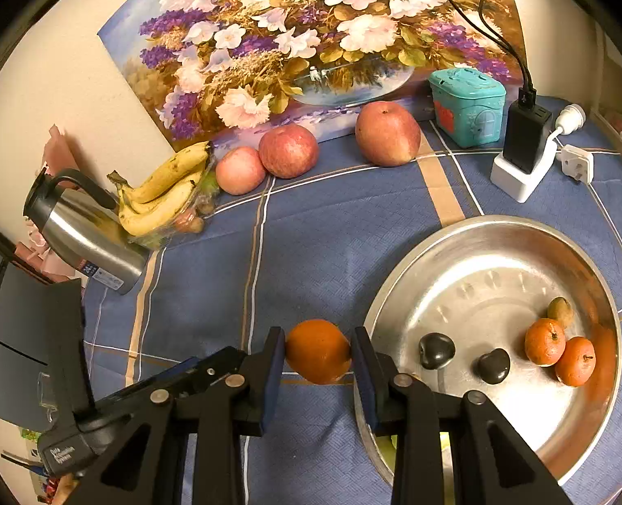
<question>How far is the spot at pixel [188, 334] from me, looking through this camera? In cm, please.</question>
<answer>26 centimetres.</answer>
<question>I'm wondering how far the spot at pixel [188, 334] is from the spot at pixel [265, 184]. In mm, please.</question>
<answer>226 millimetres.</answer>
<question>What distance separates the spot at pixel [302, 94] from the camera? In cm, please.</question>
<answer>29 centimetres.</answer>
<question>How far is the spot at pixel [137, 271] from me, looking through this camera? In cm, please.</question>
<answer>37 centimetres.</answer>
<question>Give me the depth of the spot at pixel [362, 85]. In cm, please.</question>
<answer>27 centimetres.</answer>
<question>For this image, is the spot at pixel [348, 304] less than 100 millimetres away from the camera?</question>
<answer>No.</answer>
